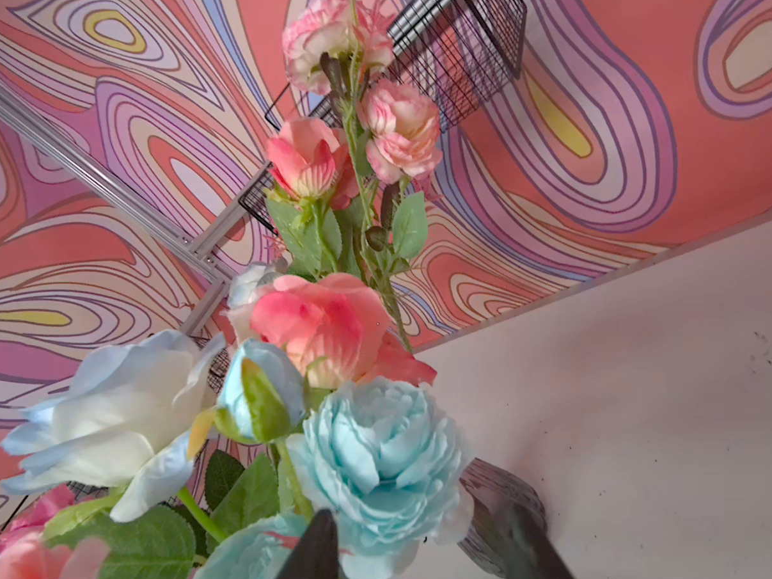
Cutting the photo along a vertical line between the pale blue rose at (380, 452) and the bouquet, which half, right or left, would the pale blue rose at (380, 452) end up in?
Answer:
right
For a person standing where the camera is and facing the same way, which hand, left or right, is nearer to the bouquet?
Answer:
left
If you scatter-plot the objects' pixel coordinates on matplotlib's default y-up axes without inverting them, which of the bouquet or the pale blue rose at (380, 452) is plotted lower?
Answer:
the pale blue rose
